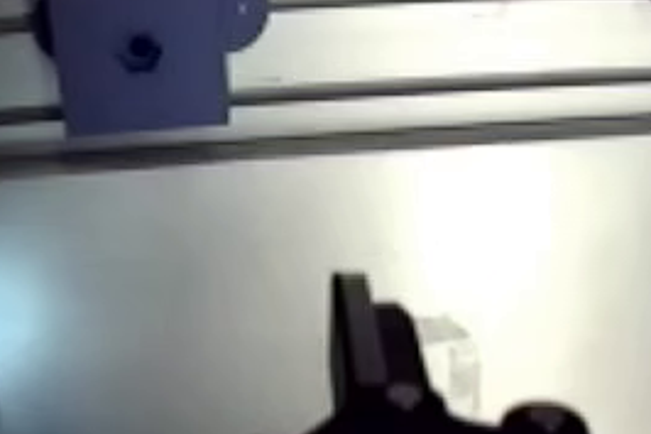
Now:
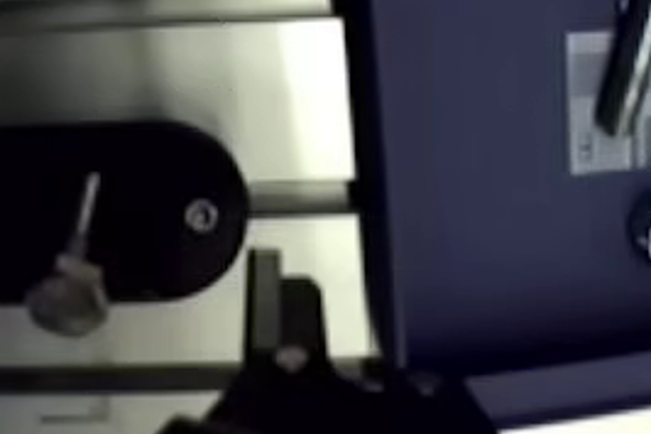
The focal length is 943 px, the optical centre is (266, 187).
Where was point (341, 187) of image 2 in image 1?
out of view
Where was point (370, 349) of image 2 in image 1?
out of view
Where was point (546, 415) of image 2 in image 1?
out of view
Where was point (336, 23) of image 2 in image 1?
out of view
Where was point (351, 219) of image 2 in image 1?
out of view
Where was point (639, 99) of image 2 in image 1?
out of view
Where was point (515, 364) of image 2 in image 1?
out of view
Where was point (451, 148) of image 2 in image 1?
out of view
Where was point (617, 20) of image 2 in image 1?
out of view
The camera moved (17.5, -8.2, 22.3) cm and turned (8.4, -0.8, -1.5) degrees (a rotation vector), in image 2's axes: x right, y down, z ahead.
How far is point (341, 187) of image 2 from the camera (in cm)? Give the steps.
In image 1: out of view, so can't triangulate
Depth ≈ 24.4 cm
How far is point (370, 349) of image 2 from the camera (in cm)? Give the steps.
In image 1: out of view, so can't triangulate
Depth ≈ 25.0 cm
